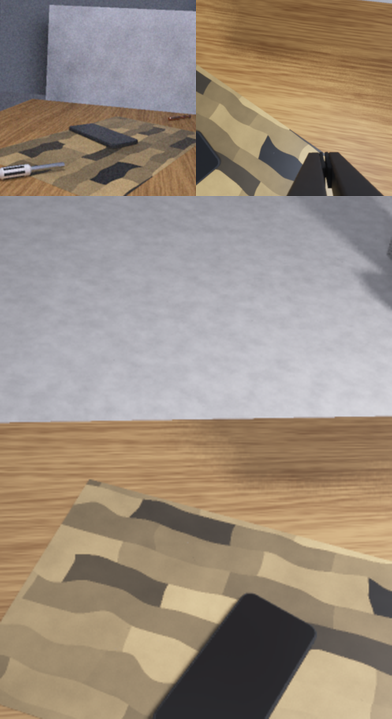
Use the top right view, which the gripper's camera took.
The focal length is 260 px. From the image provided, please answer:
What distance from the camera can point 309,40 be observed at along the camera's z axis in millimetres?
414

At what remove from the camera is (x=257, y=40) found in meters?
0.43

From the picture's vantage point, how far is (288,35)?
42.0cm

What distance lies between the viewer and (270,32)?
1.394ft

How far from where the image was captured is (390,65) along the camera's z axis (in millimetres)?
392

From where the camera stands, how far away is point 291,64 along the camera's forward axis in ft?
1.36

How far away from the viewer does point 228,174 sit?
41.2 centimetres

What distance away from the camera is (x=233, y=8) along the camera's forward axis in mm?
438

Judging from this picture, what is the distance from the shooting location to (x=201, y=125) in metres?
0.43
